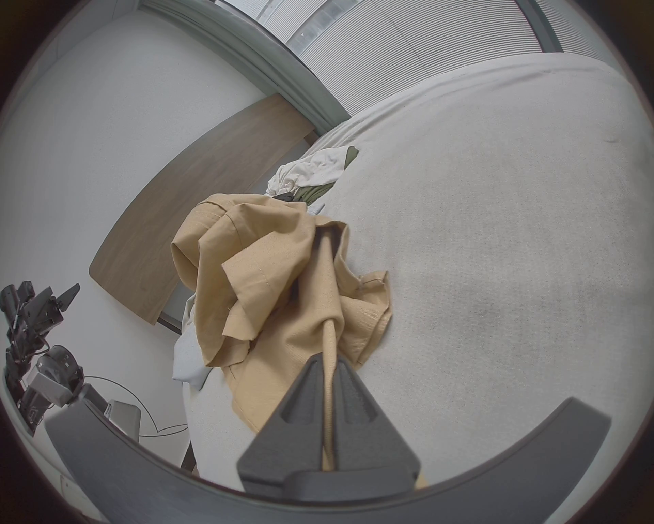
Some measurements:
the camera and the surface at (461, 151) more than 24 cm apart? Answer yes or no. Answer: no
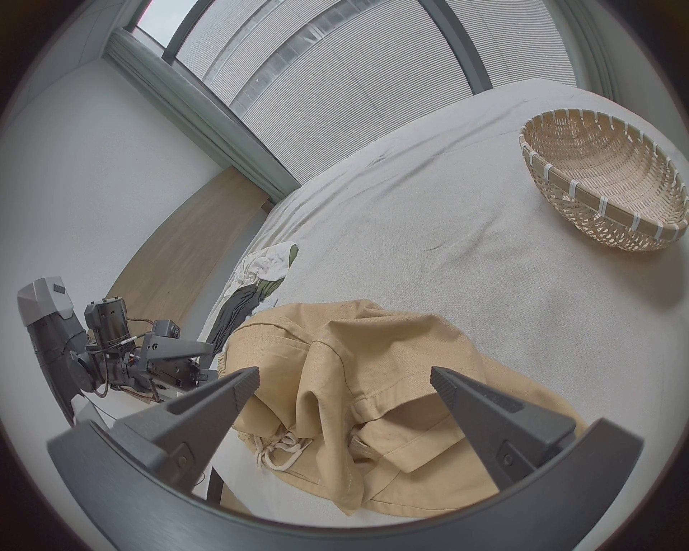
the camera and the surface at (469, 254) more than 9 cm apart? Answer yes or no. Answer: yes
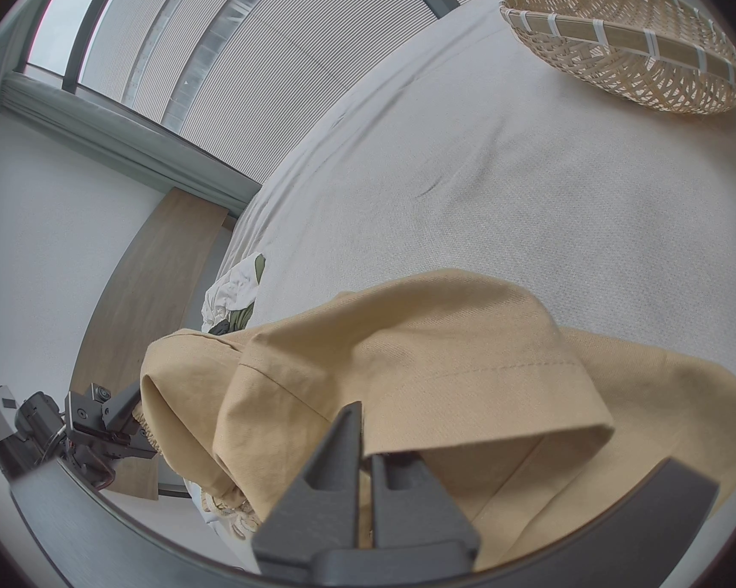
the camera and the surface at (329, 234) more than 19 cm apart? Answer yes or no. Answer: yes
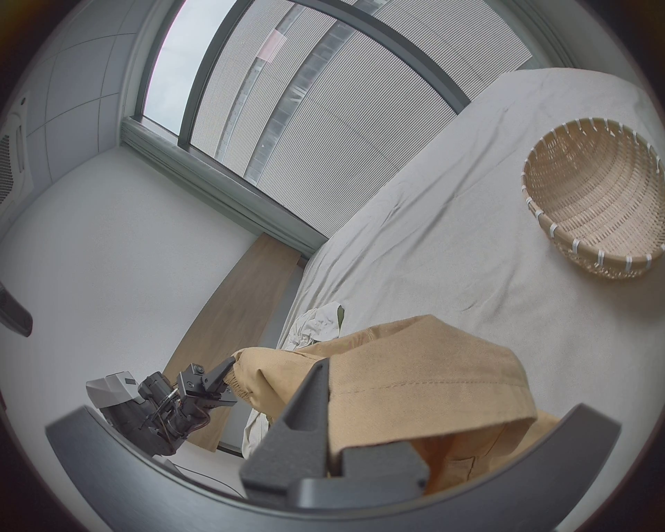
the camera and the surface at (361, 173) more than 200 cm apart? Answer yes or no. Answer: no
